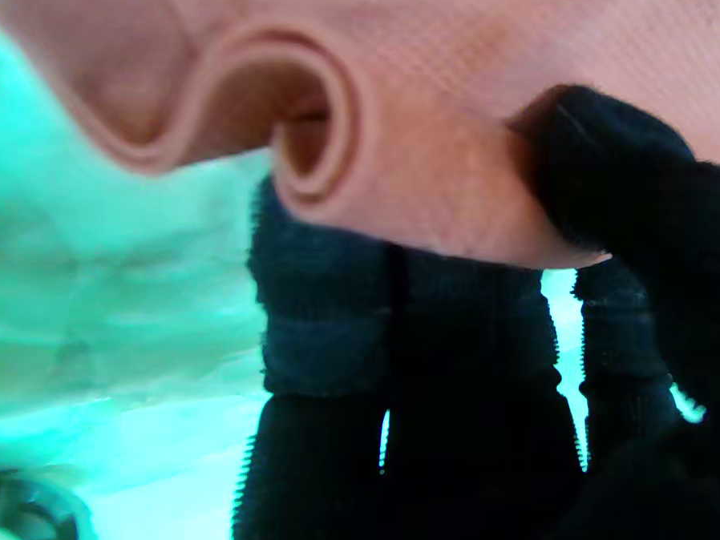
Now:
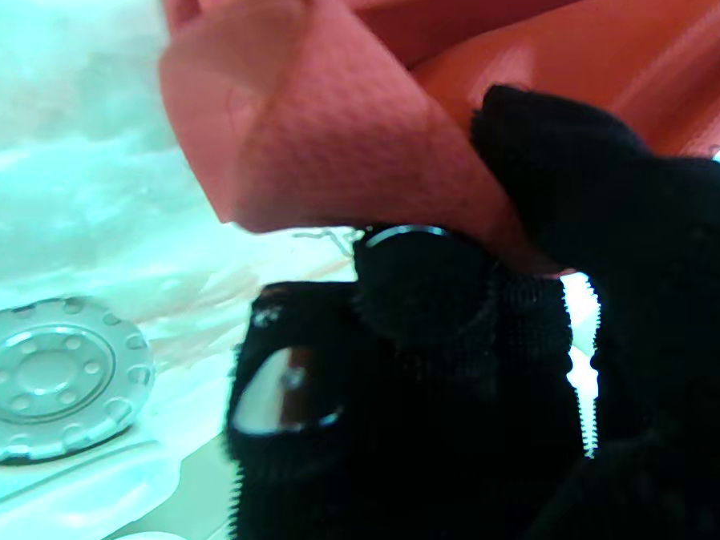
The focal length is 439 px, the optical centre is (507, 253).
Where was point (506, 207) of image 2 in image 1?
moved
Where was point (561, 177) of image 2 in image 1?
moved
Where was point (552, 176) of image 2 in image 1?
moved
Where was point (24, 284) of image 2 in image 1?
out of view
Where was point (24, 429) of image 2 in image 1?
out of view
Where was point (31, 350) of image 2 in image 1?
out of view
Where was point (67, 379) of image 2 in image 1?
out of view
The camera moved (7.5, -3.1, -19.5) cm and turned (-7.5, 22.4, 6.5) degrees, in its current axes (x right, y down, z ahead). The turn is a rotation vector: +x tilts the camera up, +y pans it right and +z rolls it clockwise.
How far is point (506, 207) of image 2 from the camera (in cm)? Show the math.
Same point in image 1: it moved, so can't triangulate
Depth by eye: about 9.1 cm
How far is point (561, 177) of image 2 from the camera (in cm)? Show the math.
Same point in image 1: it moved, so can't triangulate
Depth by eye: about 8.0 cm
